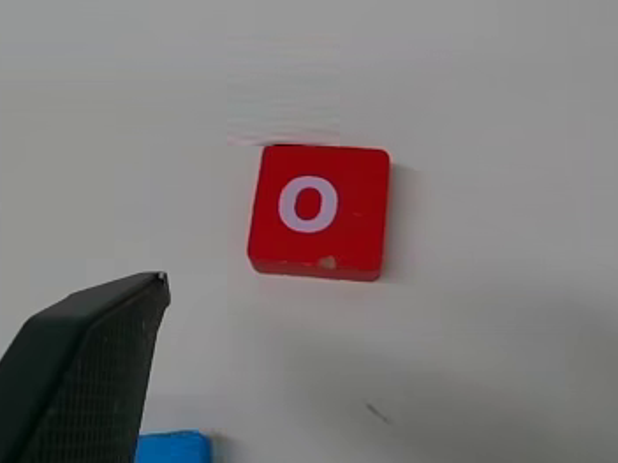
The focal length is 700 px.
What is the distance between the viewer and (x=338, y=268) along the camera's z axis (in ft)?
0.498

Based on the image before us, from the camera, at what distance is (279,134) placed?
0.170 metres

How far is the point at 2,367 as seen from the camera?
0.228 ft

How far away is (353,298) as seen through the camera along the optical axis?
156 mm

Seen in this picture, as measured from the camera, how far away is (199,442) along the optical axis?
0.454 ft

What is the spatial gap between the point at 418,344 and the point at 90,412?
90 millimetres

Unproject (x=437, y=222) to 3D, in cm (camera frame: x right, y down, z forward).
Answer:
(3.0, -0.2, 15.9)

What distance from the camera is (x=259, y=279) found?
15.9 centimetres

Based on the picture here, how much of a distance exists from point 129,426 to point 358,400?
2.73 inches

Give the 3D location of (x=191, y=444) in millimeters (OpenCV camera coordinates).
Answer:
(-23, 42, 138)

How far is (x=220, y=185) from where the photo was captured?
167mm

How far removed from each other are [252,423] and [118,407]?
0.067 metres

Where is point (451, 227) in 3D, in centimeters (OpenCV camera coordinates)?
(3.3, -0.1, 15.8)

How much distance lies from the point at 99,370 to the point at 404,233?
9.6 centimetres

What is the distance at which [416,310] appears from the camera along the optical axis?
0.502ft

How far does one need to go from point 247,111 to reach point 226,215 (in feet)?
0.090

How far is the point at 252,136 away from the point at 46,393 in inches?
4.41

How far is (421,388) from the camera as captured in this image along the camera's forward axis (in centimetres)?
14.6
